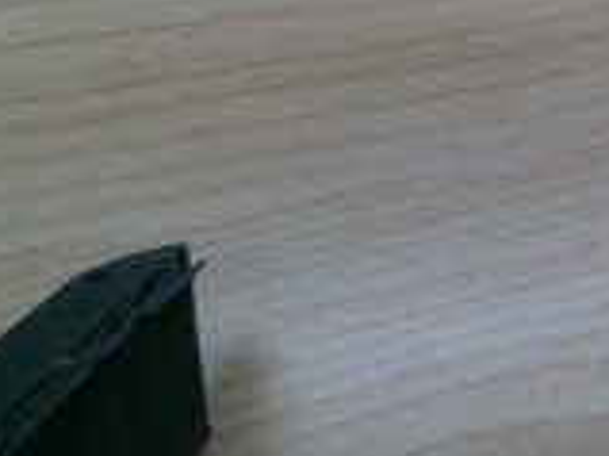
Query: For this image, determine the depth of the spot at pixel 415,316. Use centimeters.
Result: 11 centimeters.
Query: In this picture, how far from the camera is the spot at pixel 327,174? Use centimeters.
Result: 12 centimeters.
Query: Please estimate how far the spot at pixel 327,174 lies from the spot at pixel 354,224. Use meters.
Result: 0.01 meters.
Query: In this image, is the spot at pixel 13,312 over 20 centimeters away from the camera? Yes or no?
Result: No.
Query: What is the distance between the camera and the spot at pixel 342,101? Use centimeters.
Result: 13 centimeters.
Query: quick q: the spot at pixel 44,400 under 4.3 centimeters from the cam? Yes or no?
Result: No.
